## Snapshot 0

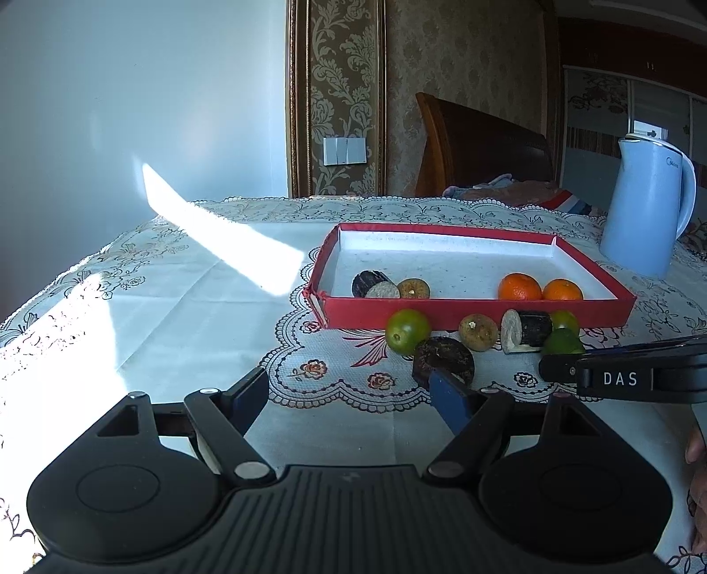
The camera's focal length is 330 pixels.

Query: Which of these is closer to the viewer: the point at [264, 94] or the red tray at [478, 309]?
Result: The red tray at [478, 309]
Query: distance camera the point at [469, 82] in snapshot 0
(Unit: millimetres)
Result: 1380 mm
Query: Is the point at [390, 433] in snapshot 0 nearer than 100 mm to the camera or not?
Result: Nope
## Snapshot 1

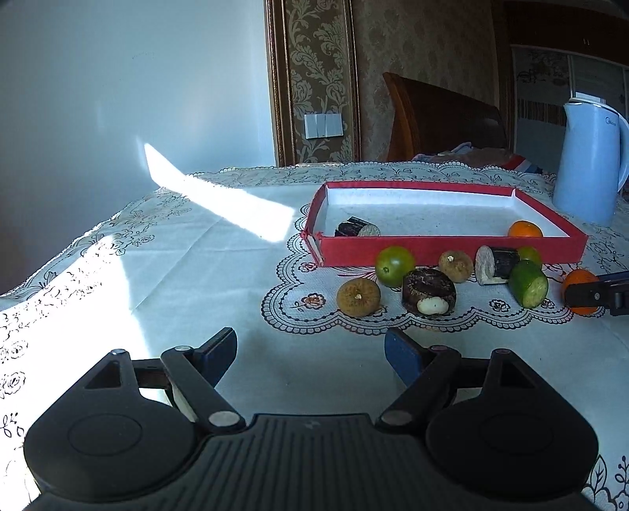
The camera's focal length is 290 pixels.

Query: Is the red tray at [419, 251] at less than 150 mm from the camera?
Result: Nope
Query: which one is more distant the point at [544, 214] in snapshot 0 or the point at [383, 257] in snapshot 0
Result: The point at [544, 214] in snapshot 0
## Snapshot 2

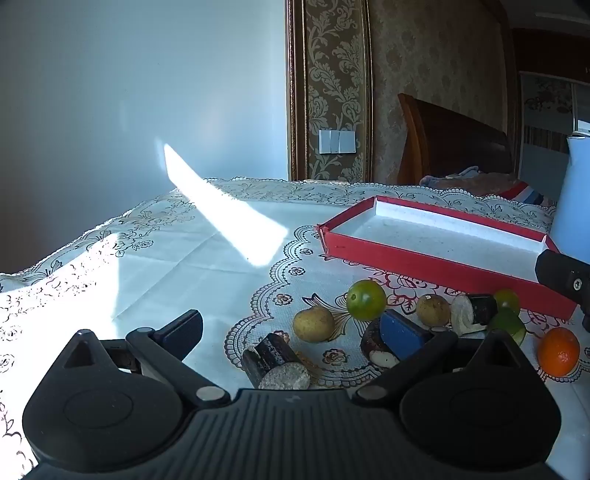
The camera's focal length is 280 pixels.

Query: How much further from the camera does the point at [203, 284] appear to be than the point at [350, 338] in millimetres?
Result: 70 mm
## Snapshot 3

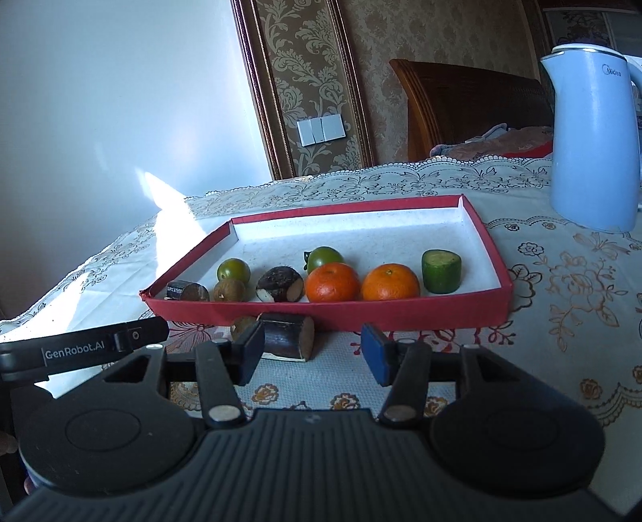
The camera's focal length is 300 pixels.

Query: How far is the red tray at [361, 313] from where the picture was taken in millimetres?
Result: 196 mm
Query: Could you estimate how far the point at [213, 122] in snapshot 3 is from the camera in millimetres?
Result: 846 mm
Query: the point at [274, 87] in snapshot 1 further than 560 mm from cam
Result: Yep
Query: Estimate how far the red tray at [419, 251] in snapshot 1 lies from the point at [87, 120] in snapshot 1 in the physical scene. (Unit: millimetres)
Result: 882 mm
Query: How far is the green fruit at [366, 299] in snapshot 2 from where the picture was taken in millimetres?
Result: 208 mm
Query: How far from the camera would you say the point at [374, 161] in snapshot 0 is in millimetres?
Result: 1088 mm
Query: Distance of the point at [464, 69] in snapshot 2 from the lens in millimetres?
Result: 1348 mm
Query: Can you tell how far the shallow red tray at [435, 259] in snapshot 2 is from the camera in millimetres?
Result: 245 mm
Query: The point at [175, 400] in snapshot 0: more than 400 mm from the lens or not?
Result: Nope
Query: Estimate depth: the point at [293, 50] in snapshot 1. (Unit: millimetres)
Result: 794 mm
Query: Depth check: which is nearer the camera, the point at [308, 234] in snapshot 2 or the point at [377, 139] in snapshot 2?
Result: The point at [308, 234] in snapshot 2
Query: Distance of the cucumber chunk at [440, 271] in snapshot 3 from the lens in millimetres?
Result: 214 mm
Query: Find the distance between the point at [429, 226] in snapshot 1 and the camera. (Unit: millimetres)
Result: 333 mm
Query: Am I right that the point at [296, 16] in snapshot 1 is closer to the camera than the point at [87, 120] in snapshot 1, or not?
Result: Nope
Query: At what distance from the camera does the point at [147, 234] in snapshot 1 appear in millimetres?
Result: 369 mm
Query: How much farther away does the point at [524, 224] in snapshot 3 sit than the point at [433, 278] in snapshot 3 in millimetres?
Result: 72 mm
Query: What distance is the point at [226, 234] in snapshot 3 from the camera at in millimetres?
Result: 394 mm
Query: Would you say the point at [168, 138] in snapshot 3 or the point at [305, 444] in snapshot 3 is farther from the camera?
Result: The point at [168, 138] in snapshot 3
